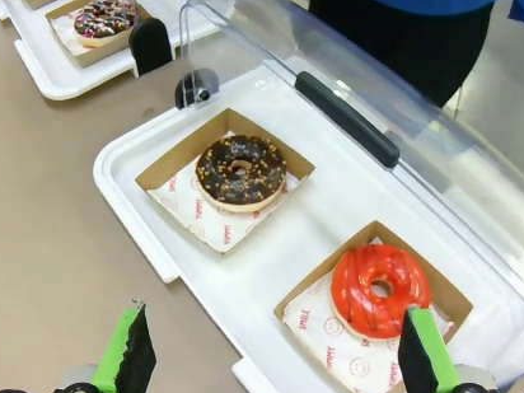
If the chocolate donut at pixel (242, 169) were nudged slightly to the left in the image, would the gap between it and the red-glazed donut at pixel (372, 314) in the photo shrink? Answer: no
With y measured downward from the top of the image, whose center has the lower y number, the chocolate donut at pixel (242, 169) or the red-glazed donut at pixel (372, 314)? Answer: the chocolate donut
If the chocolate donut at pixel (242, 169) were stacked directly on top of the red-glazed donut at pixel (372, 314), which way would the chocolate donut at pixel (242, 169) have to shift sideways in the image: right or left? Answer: right
